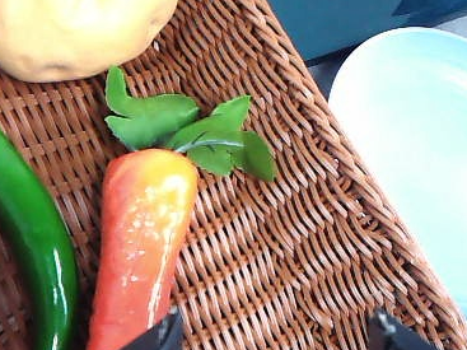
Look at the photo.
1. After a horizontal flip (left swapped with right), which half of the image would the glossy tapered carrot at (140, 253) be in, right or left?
right
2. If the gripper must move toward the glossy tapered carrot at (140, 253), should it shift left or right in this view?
left
